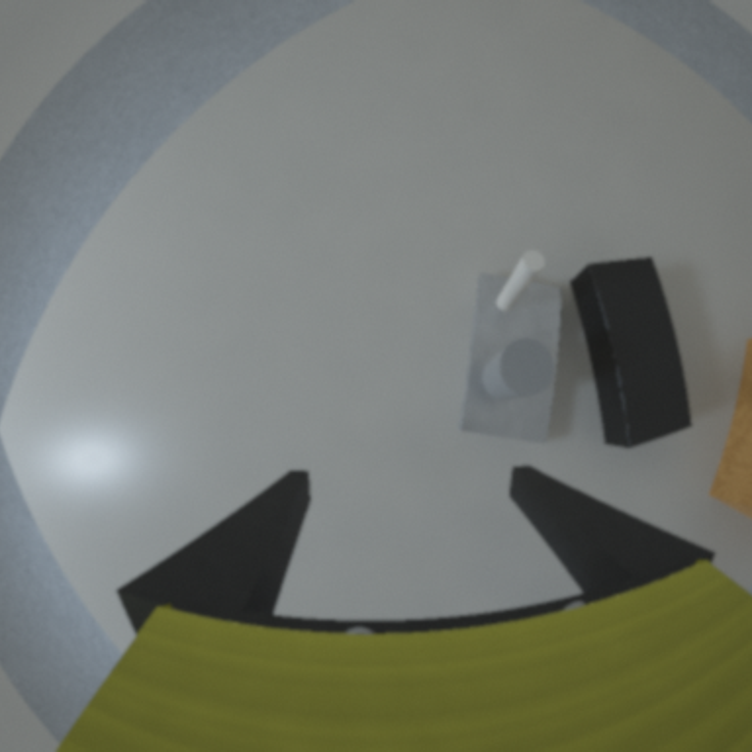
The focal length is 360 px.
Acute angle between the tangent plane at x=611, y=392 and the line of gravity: 1 deg
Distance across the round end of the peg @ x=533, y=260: 0.4 inches
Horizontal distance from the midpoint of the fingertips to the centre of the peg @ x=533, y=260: 4.4 inches
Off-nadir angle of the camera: 10 deg
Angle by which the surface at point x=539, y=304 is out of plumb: 90 deg
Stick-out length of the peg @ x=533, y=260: 2.8 inches
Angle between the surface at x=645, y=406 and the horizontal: 0 deg
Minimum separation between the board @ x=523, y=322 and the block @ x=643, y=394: 0.5 inches
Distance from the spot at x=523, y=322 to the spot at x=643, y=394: 3.6 inches
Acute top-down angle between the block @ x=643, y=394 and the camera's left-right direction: 80 deg
